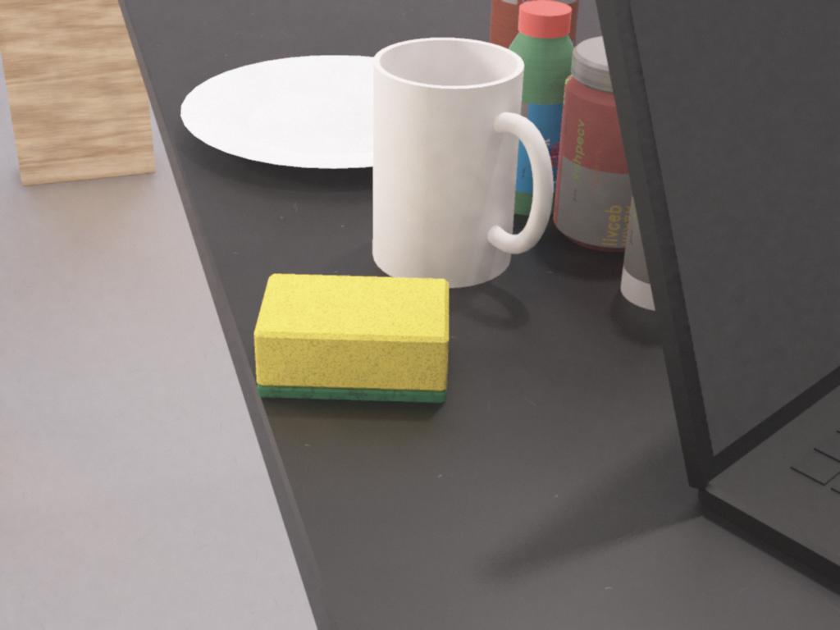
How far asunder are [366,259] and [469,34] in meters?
0.416

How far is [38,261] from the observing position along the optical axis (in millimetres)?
2630

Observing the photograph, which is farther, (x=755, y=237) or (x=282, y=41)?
(x=282, y=41)

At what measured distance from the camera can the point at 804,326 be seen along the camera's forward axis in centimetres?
54.0

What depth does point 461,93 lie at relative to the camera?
0.601 metres

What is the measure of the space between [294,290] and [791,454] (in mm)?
239

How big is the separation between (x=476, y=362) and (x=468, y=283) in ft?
0.251

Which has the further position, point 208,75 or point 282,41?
point 282,41

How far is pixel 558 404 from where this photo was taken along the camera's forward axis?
56.5 centimetres

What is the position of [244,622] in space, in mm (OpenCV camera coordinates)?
(-250, 439, 1726)

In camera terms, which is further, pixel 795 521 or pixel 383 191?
pixel 383 191

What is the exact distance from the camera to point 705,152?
0.487 meters

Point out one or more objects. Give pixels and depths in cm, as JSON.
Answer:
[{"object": "plate", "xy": [289, 111], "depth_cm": 86.4}, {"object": "sponge", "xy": [353, 339], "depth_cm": 54.7}]

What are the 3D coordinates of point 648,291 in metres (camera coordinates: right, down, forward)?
(0.121, -0.012, 0.638)

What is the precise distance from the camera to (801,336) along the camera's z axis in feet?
1.767

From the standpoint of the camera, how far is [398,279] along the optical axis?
1.941 ft

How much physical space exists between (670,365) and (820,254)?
0.110 metres

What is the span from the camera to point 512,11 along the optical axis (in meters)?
0.872
